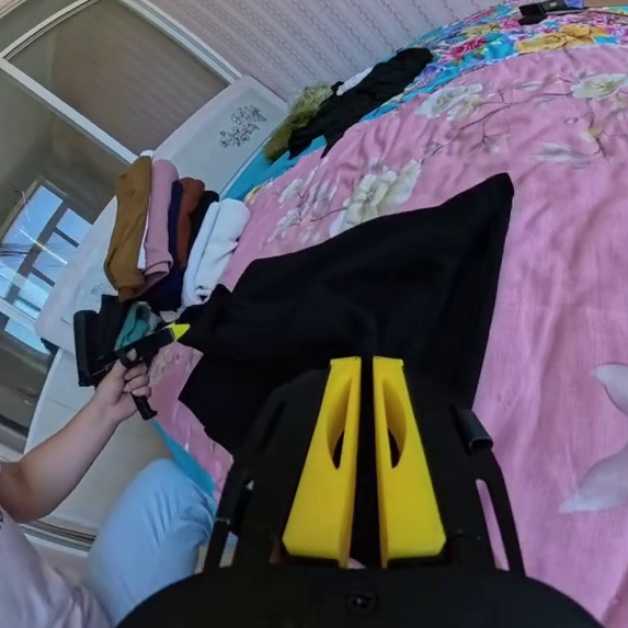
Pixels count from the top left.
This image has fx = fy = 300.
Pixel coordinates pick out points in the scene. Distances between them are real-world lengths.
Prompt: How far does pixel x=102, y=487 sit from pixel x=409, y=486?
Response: ~1718 millimeters

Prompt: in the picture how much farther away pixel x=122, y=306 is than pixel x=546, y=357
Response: ~671 millimeters

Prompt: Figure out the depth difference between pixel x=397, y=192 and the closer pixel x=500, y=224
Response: ~165 millimeters

